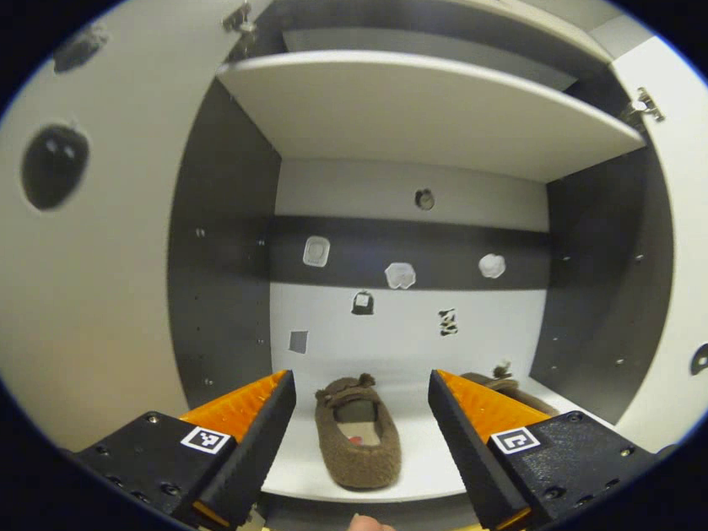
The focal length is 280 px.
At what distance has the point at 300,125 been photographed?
11.07 inches

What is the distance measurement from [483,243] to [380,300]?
190 millimetres

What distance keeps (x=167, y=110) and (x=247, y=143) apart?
16.7 cm

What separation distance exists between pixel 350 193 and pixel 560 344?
1.439 ft

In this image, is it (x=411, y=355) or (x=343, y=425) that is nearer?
(x=343, y=425)

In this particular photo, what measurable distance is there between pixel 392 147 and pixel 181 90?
0.286 m

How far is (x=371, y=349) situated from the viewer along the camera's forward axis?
409 mm

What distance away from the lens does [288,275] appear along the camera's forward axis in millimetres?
402

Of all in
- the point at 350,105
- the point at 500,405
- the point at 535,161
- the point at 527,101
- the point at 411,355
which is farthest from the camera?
the point at 411,355

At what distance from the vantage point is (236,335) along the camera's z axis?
0.282m

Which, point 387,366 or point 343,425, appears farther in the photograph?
point 387,366

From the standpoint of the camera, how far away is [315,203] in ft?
1.287

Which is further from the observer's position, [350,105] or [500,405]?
[350,105]

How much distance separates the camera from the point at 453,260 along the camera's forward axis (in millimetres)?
392

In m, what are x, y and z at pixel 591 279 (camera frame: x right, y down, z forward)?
(0.337, 0.025, 0.274)

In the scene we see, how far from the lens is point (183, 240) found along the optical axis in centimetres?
17.4

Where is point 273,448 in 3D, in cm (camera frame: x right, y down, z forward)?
(-3.6, 9.3, 9.0)

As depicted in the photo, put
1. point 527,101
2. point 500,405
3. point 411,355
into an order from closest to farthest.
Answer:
1. point 500,405
2. point 527,101
3. point 411,355

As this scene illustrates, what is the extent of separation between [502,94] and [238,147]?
27.5 centimetres

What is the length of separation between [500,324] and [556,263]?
15.5 centimetres

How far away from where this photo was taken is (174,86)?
101 mm

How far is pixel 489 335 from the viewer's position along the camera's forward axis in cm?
40.7

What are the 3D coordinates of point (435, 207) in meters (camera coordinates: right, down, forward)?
(0.124, -0.100, 0.386)
